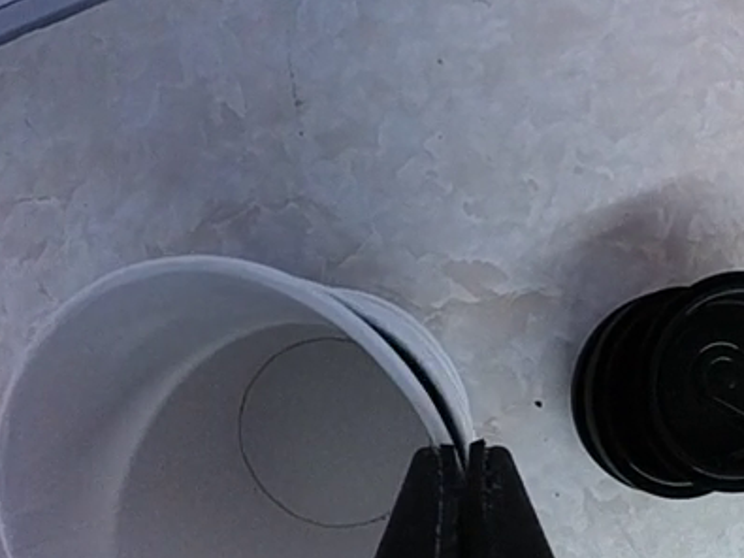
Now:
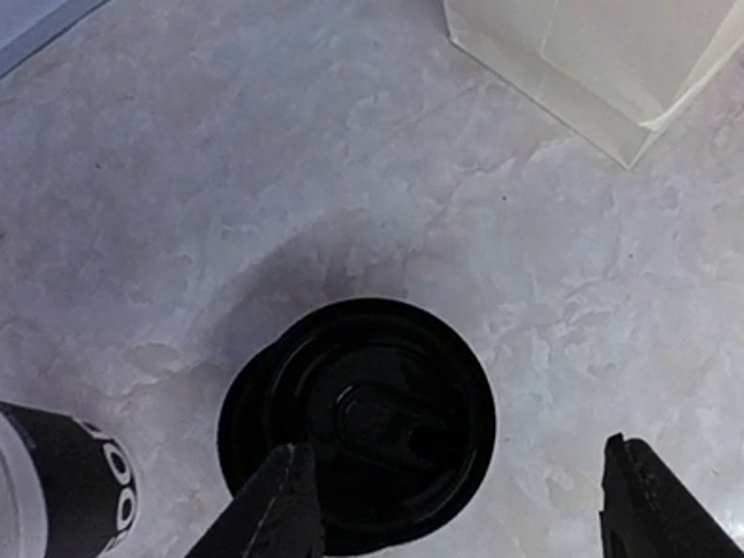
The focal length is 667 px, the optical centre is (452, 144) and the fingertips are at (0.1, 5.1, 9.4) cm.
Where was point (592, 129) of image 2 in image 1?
out of view
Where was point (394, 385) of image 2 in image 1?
out of view
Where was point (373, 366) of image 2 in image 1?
[741, 330]
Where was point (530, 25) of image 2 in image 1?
out of view
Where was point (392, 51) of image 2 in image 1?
out of view
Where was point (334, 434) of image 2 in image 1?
[693, 382]
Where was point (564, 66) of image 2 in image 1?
out of view
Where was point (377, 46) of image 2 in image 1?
[737, 36]
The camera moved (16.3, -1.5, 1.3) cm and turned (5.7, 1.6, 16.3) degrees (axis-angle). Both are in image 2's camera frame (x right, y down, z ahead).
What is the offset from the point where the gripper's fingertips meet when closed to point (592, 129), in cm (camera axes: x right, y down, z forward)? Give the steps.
Match in image 1: out of view, so can't triangulate
Estimated depth: about 29.4 cm
Right of the camera = (x - centre x) * depth / focal length = (592 - 452) * 29.4 / 667 = 6.2 cm
Down from the camera = (y - centre y) * depth / focal length = (129 - 144) * 29.4 / 667 = -0.7 cm
From the fingertips = (right, down, depth) - fingertips = (6.2, -0.7, 29.4) - (0.1, 5.1, 9.4) = (6.1, -5.8, 20.0) cm
Would closing now pinch that exact spot? no
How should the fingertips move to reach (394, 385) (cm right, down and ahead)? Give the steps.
Match in image 1: out of view, so can't triangulate
Estimated depth: about 23.2 cm
Right of the camera: about -2.1 cm
Down from the camera: about 8.8 cm
From the fingertips = (right, down, depth) - fingertips = (-2.1, 8.8, 23.2) - (0.1, 5.1, 9.4) = (-2.2, 3.7, 13.8) cm
Would closing now pinch that exact spot? no
